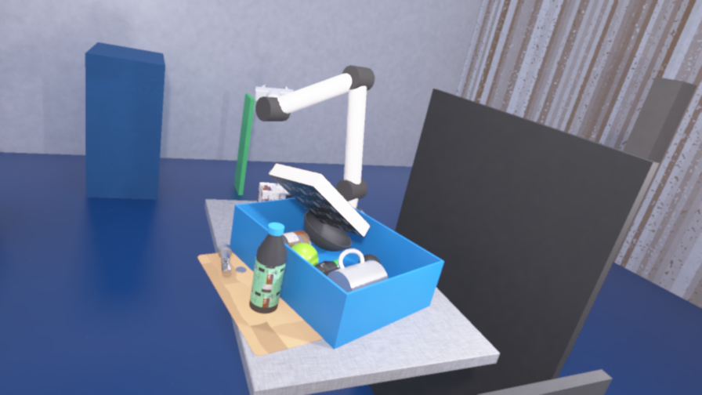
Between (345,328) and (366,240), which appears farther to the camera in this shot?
(366,240)

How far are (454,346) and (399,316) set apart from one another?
0.12 m

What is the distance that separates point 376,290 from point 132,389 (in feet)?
3.92

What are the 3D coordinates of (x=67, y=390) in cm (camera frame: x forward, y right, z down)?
(146.6, -96.4, 65.7)

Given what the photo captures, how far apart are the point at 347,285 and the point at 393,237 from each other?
0.23 meters

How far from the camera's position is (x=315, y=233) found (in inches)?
41.06

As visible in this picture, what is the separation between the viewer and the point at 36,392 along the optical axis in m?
1.44

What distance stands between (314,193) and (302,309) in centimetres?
24.7

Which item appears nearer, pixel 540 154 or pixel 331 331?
pixel 331 331

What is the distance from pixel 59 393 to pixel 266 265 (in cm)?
116.8

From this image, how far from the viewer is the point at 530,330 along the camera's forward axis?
3.481 feet

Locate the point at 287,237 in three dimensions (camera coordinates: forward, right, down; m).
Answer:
(1.029, -0.151, 0.095)

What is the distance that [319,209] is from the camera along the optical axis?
3.436 ft

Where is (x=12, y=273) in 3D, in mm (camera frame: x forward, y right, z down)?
(1963, -1544, 345)

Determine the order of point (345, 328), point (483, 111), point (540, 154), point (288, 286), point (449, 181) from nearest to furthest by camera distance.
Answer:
point (345, 328) → point (288, 286) → point (540, 154) → point (483, 111) → point (449, 181)

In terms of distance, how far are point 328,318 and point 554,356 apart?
566 mm

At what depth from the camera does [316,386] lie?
0.72 meters

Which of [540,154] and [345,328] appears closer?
[345,328]

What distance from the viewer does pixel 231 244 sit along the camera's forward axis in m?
1.04

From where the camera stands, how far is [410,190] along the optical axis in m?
1.56

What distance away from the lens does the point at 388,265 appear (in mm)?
1078

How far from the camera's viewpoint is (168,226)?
2657 millimetres

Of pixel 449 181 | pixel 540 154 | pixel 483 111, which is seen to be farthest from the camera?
pixel 449 181
